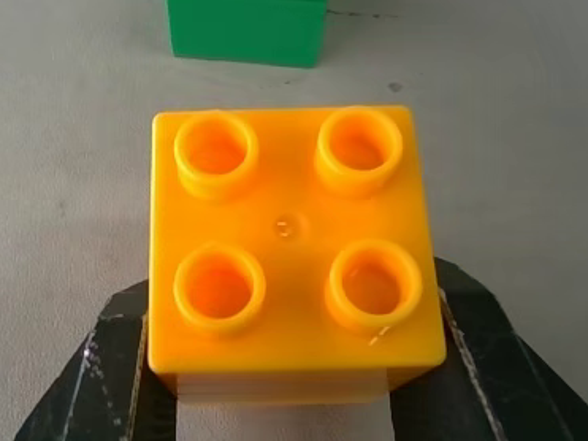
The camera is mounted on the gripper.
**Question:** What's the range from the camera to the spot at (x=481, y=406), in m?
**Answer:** 0.067m

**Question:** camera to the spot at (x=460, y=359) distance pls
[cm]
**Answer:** 7.3cm

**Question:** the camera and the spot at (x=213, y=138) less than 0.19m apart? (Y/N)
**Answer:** Y

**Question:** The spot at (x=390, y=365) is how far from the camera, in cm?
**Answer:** 7.2cm

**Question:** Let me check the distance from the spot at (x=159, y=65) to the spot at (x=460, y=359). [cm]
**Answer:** 9.5cm

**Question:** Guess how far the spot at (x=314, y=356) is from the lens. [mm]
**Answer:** 65mm

